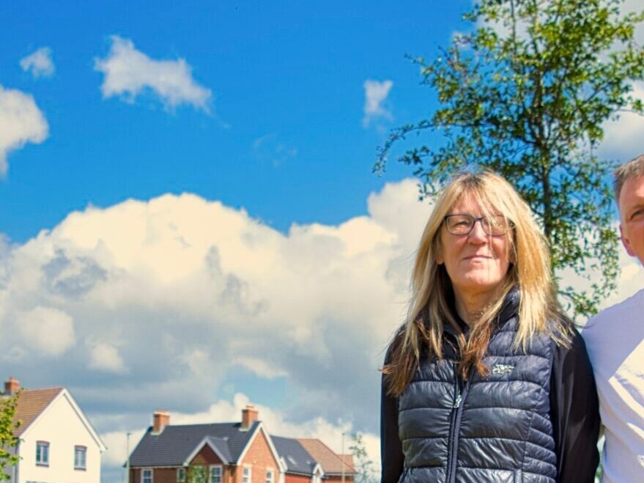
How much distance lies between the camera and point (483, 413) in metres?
3.69

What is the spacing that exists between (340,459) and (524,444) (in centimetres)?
7684

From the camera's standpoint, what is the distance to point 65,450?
6289cm

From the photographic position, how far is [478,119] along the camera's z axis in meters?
19.2

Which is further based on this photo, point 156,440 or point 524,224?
point 156,440

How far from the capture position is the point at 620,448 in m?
3.58

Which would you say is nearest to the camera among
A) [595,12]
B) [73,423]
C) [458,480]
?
[458,480]

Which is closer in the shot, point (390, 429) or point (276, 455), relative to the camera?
point (390, 429)

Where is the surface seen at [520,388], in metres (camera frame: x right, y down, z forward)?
(0.61, 0.45, 3.70)

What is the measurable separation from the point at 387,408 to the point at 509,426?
0.57m

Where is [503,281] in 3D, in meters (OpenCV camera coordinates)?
(0.60, 0.13, 3.94)

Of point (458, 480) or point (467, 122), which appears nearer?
point (458, 480)

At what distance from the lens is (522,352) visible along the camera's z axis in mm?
3763

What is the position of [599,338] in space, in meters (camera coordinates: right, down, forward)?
(0.88, 0.31, 3.81)

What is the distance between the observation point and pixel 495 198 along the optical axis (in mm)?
3891

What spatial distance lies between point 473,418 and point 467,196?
74 centimetres

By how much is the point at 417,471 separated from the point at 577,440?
0.51m

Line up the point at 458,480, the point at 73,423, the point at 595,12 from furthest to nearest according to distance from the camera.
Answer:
the point at 73,423 → the point at 595,12 → the point at 458,480

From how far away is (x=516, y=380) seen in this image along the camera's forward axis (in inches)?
147

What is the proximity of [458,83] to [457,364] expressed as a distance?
15.9m

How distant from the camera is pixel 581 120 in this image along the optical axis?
1886 centimetres

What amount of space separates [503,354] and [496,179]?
593 millimetres

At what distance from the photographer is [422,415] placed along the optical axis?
3787mm
